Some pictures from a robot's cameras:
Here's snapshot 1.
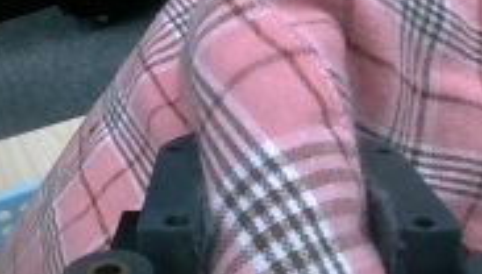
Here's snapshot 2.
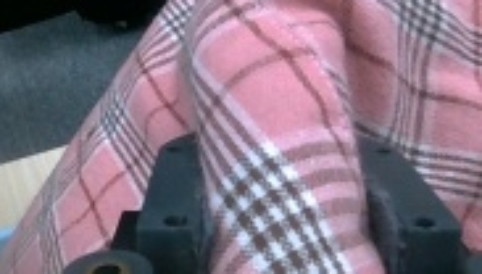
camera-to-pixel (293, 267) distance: 76 millimeters
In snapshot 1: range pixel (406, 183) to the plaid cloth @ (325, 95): 18 millimeters
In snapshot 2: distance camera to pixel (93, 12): 1467 millimeters
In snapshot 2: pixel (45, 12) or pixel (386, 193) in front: Pixel (386, 193)
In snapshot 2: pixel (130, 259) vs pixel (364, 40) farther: Pixel (364, 40)
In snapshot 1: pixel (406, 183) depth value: 86 millimeters
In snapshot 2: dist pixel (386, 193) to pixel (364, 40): 33 millimeters
